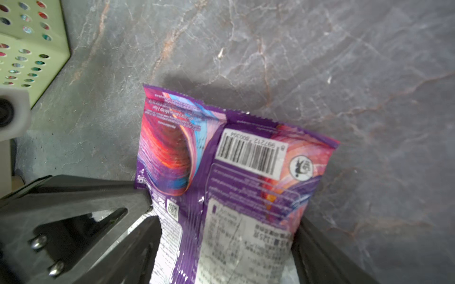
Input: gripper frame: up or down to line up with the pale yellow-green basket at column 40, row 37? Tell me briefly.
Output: Move the gripper up.
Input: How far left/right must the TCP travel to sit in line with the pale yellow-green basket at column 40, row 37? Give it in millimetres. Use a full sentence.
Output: Compared with the fingertips, the pale yellow-green basket at column 40, row 37 sits off to the side by 224mm left.
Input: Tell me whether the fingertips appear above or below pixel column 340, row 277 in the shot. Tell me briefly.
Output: The fingertips appear above pixel column 340, row 277 in the shot.
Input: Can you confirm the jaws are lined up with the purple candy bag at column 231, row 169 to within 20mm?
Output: Nope
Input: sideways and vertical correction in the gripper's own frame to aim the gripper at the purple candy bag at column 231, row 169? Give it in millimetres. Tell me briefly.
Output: The gripper should go 3mm right and 34mm up.
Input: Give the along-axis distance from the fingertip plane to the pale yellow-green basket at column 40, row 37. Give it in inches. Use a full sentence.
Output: Projected onto the approach axis, the distance from the fingertips to the pale yellow-green basket at column 40, row 37 comes to 6.2in.
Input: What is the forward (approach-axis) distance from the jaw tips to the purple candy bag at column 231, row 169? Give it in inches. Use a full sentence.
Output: The approach depth from the fingertips to the purple candy bag at column 231, row 169 is about 0.3in.
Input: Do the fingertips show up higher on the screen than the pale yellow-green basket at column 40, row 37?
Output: Nope.
